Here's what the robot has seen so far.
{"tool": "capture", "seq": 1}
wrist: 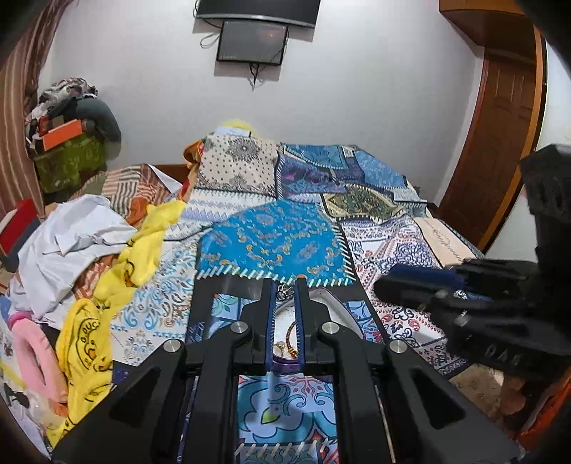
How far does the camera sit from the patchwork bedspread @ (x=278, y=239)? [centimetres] About 33.4 centimetres
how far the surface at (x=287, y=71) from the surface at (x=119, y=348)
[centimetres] About 151.7 centimetres
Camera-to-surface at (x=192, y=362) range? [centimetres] About 6.2 centimetres
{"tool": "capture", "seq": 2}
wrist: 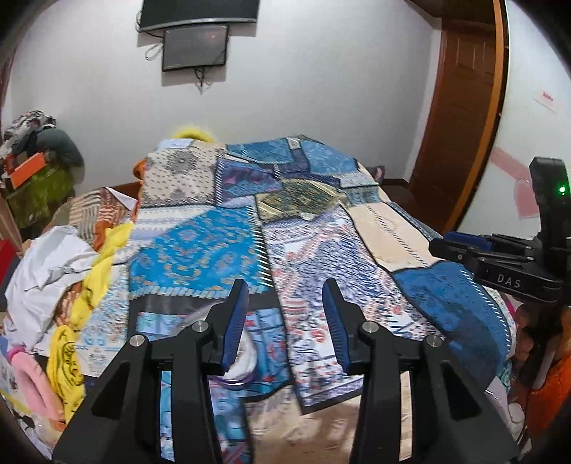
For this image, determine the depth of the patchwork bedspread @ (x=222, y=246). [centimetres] About 34.4 centimetres
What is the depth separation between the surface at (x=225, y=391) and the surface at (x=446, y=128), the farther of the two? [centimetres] About 127.1 centimetres
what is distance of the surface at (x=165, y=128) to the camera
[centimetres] About 117.0 centimetres
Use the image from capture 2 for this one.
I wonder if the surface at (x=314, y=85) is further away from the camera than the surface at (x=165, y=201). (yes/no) Yes
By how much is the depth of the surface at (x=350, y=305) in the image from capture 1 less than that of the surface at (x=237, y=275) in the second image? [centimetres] 5.6 centimetres
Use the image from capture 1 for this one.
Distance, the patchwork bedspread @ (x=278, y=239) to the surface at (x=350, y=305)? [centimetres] About 14.6 centimetres
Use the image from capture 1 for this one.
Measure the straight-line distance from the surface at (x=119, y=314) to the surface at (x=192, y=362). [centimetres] About 23.0 centimetres
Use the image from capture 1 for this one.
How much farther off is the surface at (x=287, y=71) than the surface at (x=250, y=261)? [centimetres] About 85.9 centimetres
